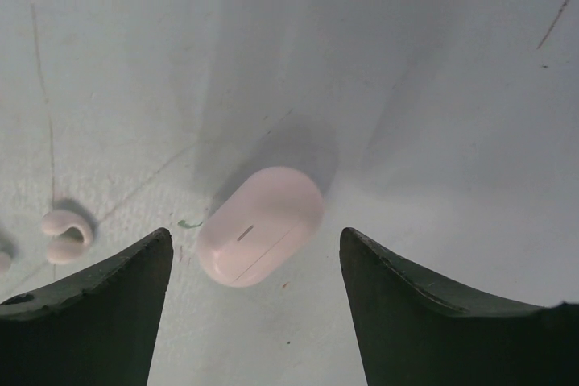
Would the gripper have to move left or right to meet the white earbud seen at (66,249)? -> left
Along the approach axis only, how far from the fingertips to the white earbud seen at (66,249), in centimetres? -> around 0.6 centimetres
